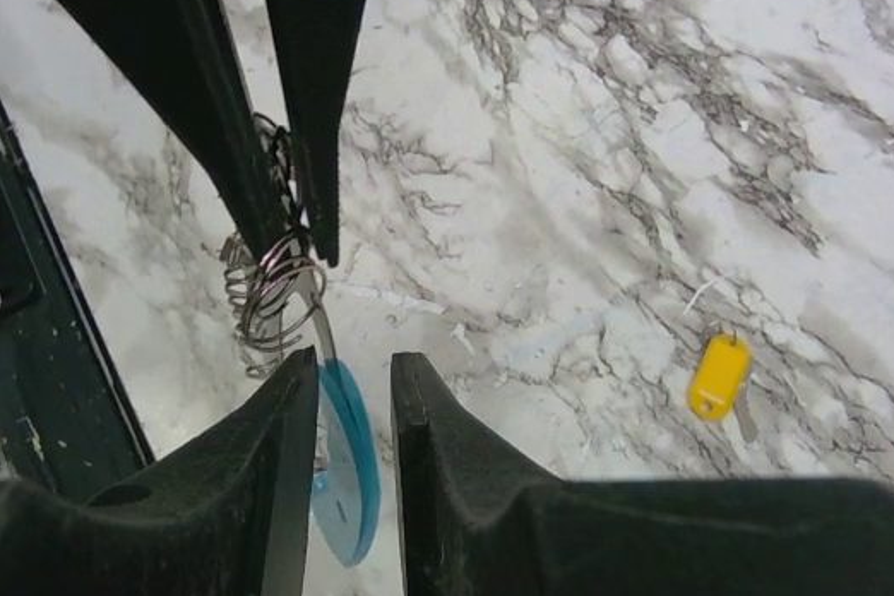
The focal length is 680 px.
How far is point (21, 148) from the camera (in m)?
0.429
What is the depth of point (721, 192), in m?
0.397
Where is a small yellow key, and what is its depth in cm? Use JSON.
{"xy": [721, 370], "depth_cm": 35.4}
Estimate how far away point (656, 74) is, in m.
0.429
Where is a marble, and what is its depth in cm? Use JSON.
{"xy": [639, 113], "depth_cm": 41.9}
